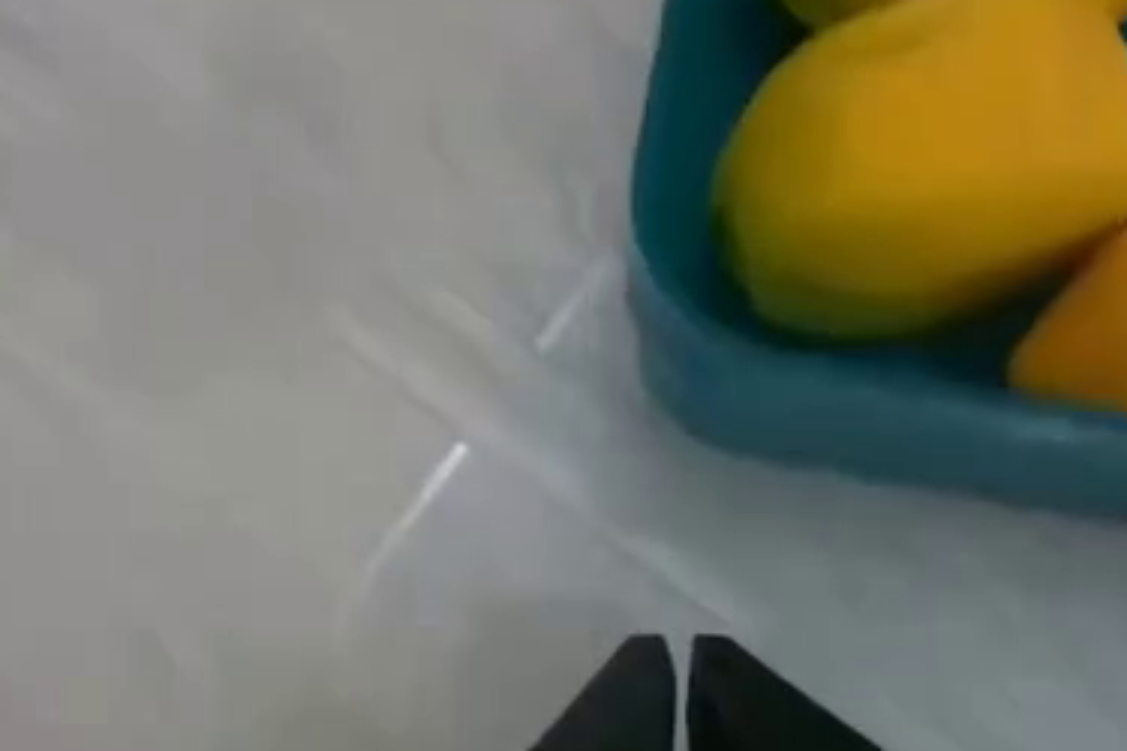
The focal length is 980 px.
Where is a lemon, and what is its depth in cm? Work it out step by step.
Position in the image: (939, 154)
Endpoints: (860, 15), (1000, 294)
Apparent span = √((1000 − 860)² + (294 − 15)²) = 312 px
True span ≈ 4.6 cm
Distance from the camera = focal length × true span / apparent span = 980 × 4.6 / 312 = 14.4 cm
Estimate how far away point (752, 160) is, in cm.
14.2
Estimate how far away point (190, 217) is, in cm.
16.7
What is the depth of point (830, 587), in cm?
16.3
